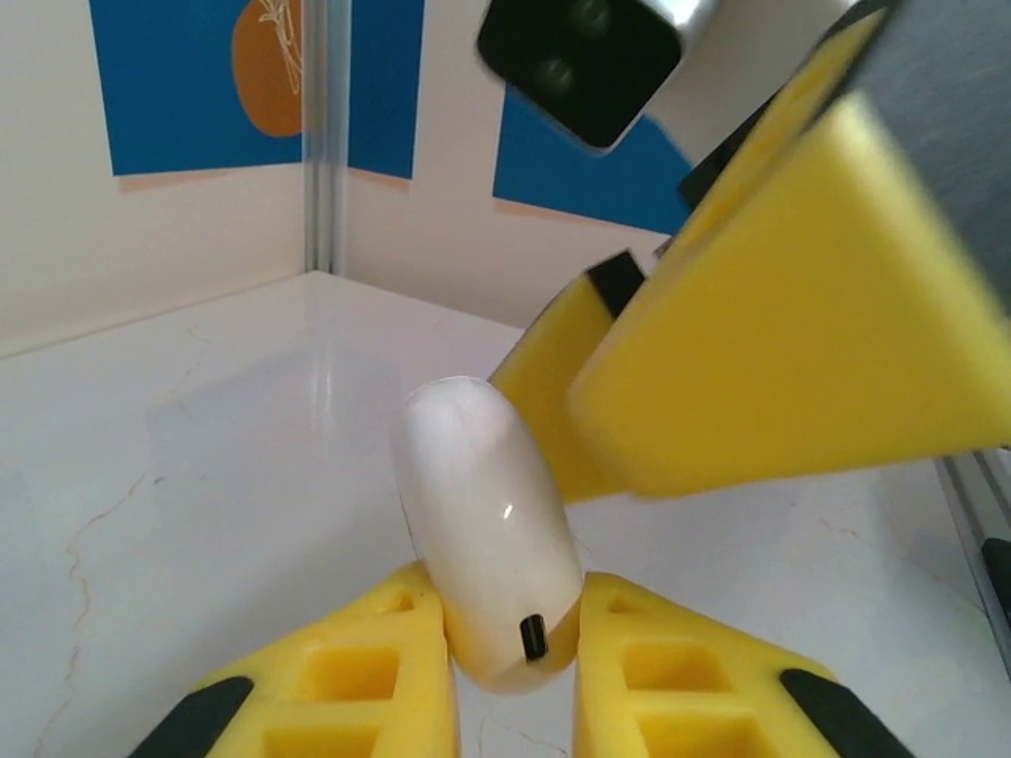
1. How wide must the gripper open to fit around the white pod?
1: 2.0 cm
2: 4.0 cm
1
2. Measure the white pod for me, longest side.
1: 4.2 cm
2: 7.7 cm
1
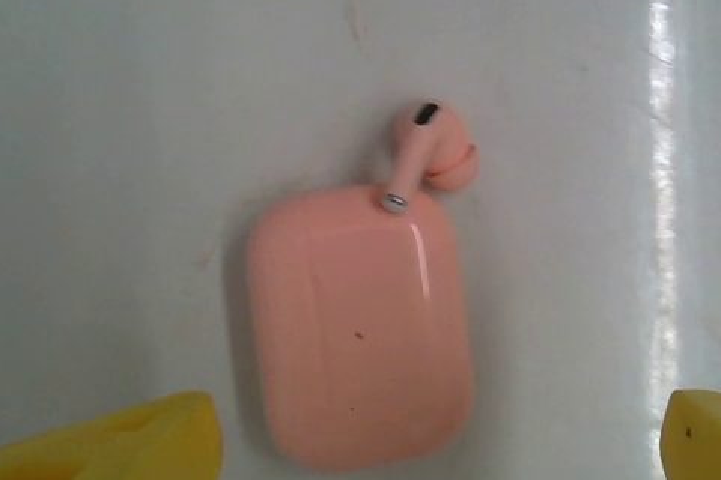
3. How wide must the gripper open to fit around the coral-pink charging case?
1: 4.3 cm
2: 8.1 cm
1
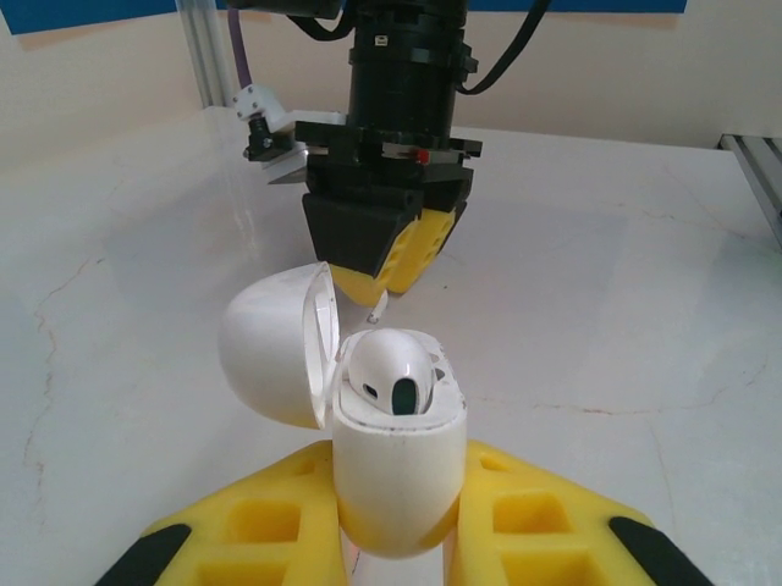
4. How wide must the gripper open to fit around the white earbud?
1.3 cm
